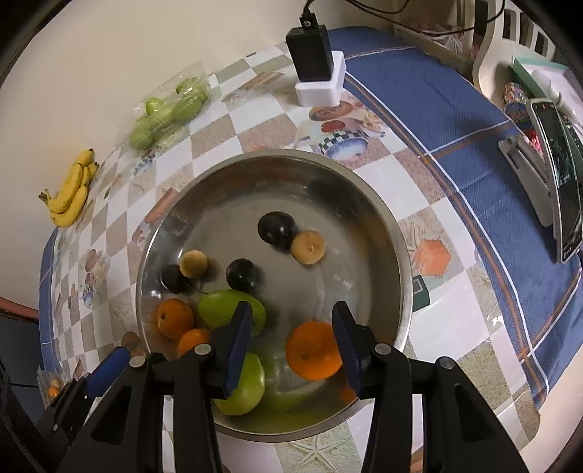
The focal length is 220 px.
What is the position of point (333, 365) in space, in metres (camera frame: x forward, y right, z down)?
(0.122, 0.026, 0.070)

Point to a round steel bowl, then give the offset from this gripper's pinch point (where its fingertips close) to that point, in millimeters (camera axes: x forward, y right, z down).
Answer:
(383,233), offset (10, 61, -48)

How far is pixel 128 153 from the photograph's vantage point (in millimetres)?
337

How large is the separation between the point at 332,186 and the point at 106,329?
34.8 centimetres

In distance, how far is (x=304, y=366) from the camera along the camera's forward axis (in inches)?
4.83

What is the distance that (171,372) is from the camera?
6.8 cm

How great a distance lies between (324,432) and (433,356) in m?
0.10

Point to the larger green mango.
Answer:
[228,309]

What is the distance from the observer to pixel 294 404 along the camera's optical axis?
14.1cm

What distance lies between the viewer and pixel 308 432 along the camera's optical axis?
0.11 metres

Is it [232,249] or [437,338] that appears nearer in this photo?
[437,338]

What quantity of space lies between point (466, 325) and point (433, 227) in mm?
84

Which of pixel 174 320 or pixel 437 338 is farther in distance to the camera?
pixel 174 320

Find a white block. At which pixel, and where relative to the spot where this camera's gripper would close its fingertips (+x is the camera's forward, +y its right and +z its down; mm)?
(320, 94), offset (79, 33, -214)

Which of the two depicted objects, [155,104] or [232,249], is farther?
[155,104]

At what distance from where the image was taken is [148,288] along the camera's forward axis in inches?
7.31

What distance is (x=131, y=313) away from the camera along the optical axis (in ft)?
0.71

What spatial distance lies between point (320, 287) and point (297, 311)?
0.03 m

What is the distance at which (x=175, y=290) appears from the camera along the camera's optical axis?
0.624 ft

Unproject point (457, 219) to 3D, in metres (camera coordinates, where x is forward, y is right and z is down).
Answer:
(0.149, 0.141, -0.026)
